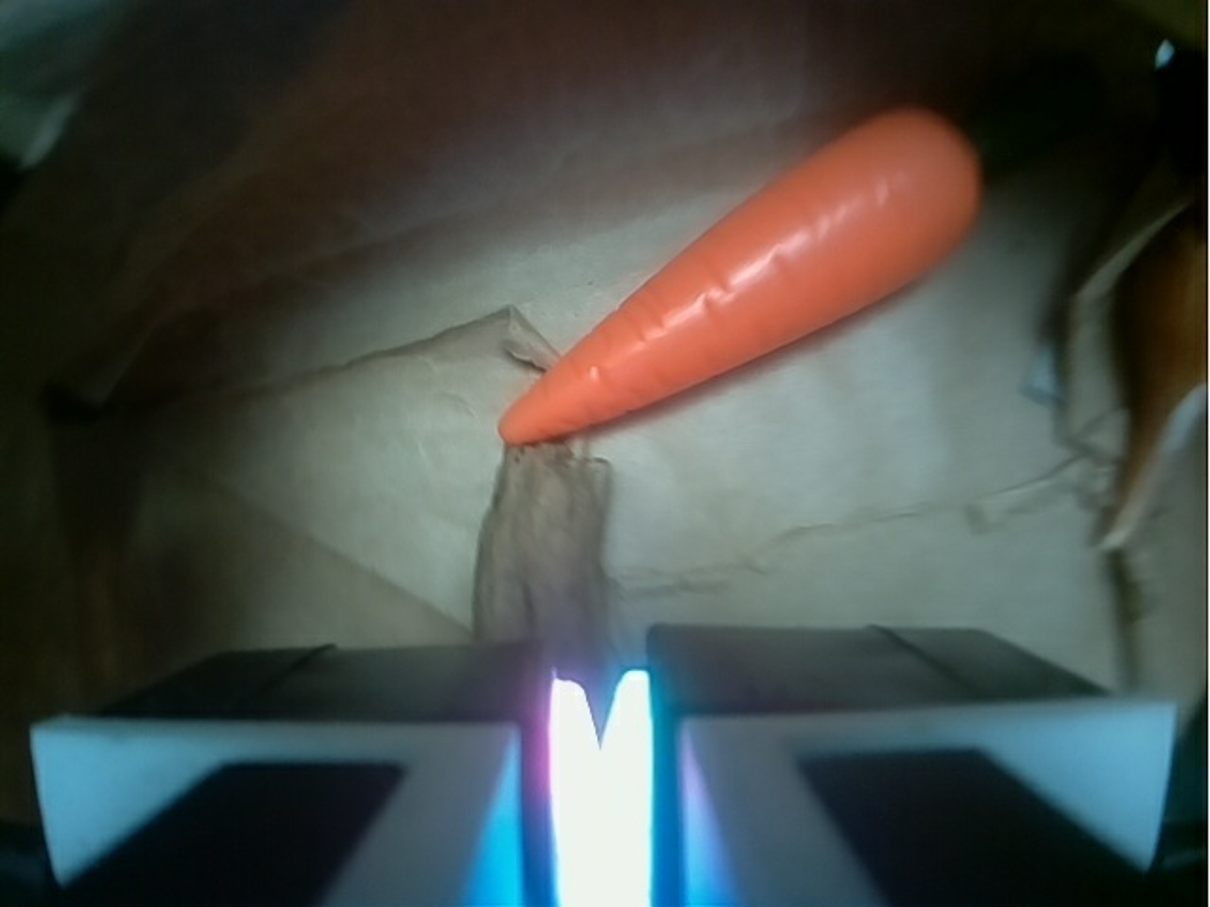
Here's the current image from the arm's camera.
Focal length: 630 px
Input: Give your best guess for how wide the orange toy carrot is. No need to be exact.
Output: 1 inch
Input: Longest visible extent of the orange toy carrot? No need to be exact.
Output: 4 inches
Input: I want to know how far the orange toy carrot is from the camera. No need to be exact.
Output: 4 inches
